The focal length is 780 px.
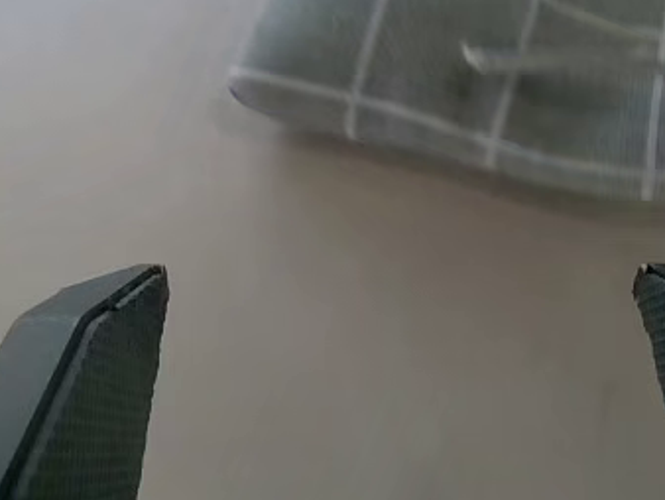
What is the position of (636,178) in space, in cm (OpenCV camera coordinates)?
(6.7, -1.6, 17.2)

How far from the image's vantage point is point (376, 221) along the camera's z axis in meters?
0.172

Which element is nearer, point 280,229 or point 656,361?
point 656,361

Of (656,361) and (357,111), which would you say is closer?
(656,361)

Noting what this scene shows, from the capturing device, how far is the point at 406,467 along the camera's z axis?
0.146m

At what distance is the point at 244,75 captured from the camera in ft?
0.560

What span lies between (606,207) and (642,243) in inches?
0.44

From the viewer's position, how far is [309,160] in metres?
0.179

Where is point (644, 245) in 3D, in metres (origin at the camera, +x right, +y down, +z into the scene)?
(0.067, -0.001, 0.168)

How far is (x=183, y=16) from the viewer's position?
0.198m

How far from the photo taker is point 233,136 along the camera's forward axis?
7.17 inches

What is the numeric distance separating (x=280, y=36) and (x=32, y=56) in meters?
0.065

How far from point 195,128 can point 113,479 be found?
0.382 ft

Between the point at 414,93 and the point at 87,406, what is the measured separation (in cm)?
12.1

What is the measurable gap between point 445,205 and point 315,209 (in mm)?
29

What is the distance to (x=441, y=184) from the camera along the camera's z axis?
17.7 centimetres

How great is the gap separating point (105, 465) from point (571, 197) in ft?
0.419

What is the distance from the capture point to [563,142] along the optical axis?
17.7 cm

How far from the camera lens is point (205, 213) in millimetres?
172

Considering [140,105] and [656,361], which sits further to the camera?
[140,105]

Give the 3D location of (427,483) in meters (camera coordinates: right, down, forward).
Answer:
(0.017, 0.043, 0.144)
